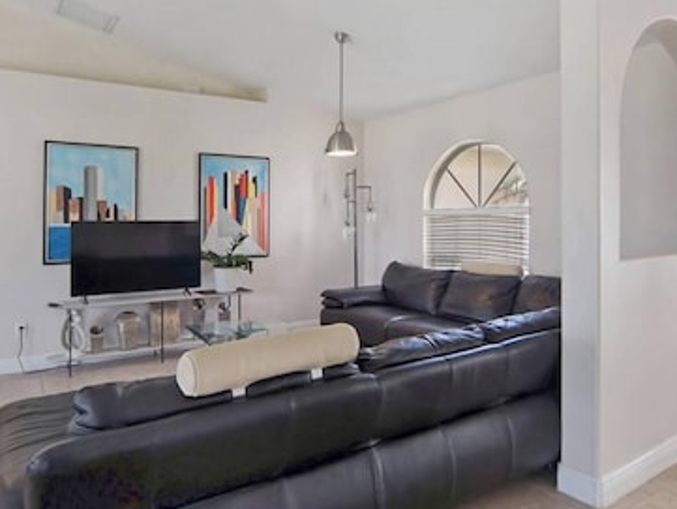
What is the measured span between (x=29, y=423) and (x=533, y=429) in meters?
2.16

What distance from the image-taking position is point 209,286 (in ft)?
18.3

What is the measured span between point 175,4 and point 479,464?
13.0ft

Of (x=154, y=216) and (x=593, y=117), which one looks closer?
(x=593, y=117)

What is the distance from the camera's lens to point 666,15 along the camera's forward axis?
2620 millimetres

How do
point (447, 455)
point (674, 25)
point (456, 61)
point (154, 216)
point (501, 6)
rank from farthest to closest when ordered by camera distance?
point (154, 216)
point (456, 61)
point (501, 6)
point (674, 25)
point (447, 455)

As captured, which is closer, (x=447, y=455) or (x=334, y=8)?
(x=447, y=455)

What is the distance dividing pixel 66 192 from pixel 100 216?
365 millimetres

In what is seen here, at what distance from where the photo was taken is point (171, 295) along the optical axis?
5198 mm

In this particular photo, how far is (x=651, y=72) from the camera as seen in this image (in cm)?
367

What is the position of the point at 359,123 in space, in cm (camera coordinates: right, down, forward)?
(26, -168, 653)

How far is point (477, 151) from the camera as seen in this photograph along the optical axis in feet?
17.5

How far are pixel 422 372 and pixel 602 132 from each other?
133cm

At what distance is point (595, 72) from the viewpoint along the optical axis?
2283 mm

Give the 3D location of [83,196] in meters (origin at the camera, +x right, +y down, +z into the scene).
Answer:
(-2.39, -0.56, 4.94)

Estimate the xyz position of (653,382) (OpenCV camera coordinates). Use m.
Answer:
(1.60, 0.63, 2.75)

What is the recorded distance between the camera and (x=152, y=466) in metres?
1.59

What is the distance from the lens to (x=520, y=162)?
4.70 m

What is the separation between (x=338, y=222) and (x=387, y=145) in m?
1.12

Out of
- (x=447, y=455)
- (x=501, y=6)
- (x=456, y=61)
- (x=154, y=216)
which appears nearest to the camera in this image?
(x=447, y=455)

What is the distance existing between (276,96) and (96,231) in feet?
8.22

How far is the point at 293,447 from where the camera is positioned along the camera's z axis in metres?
1.85
